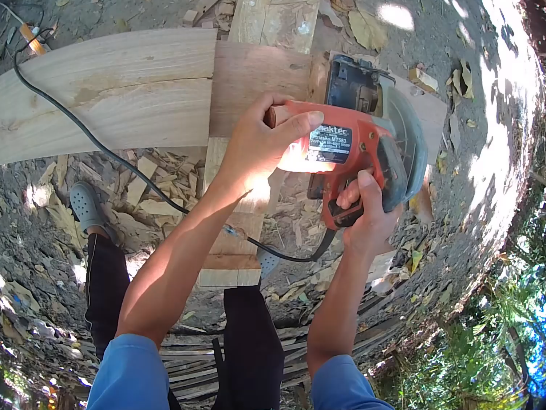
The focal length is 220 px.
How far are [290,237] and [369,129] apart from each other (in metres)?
0.702

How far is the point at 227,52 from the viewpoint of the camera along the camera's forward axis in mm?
299

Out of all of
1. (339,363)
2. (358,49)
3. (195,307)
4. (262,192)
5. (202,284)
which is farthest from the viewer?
(195,307)

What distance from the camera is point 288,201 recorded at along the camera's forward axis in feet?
2.749

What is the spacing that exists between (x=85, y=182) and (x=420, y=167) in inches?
36.16

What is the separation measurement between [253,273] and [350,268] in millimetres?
374

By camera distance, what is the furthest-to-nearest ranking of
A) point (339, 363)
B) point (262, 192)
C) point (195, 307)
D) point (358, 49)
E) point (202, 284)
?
point (195, 307) > point (358, 49) > point (202, 284) > point (262, 192) > point (339, 363)

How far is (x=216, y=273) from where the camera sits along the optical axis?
572mm

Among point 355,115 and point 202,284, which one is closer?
point 355,115

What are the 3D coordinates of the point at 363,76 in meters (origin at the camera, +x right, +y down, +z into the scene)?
(0.155, -0.212, 0.306)

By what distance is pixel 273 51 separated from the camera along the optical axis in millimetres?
321

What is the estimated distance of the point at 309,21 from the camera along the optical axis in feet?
1.182

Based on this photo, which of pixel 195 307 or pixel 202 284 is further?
pixel 195 307

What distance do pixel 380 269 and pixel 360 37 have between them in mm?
1053

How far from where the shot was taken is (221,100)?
1.120ft

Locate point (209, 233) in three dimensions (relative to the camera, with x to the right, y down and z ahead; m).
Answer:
(-0.071, 0.032, 0.241)

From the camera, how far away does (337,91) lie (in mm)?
314

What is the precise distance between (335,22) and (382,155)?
0.673 m

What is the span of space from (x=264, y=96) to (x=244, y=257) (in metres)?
0.492

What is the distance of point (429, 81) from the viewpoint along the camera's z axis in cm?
72.9

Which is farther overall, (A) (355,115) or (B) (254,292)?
(B) (254,292)

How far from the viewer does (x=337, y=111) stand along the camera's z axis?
0.844 feet

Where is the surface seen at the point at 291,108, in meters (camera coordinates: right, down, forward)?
(0.022, -0.113, 0.244)
